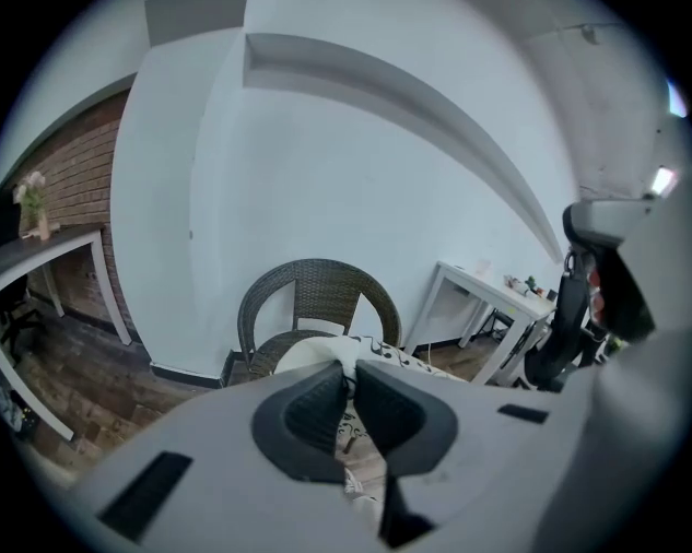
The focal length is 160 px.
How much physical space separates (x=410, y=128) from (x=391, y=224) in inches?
18.40

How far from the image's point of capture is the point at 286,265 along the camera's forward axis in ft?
2.071

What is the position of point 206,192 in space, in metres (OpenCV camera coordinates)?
(-0.457, -0.274, 0.409)

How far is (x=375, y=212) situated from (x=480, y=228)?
0.801 m

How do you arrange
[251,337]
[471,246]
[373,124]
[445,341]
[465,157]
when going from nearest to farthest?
[251,337], [373,124], [465,157], [471,246], [445,341]

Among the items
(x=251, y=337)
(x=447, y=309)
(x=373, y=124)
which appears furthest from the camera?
(x=447, y=309)

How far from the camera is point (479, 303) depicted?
4.054 ft

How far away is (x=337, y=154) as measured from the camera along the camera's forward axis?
0.558 m

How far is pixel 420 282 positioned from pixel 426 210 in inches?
16.02

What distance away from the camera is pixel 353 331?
942 millimetres

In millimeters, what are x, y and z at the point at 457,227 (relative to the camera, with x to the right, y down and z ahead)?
(657, -288, 844)

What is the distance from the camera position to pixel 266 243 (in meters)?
0.619

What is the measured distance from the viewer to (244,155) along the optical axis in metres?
0.470

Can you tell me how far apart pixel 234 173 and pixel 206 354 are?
2.406 ft

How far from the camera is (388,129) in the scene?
554mm

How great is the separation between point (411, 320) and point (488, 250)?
2.620ft

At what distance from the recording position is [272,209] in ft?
1.896

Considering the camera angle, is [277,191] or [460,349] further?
[460,349]

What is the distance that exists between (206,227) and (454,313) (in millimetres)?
1571

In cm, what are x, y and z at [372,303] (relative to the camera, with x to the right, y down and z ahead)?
(10.4, 10.7, 64.3)

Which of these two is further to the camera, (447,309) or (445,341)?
(445,341)

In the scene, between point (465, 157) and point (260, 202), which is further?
point (465, 157)

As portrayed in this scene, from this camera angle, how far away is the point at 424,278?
0.913 meters
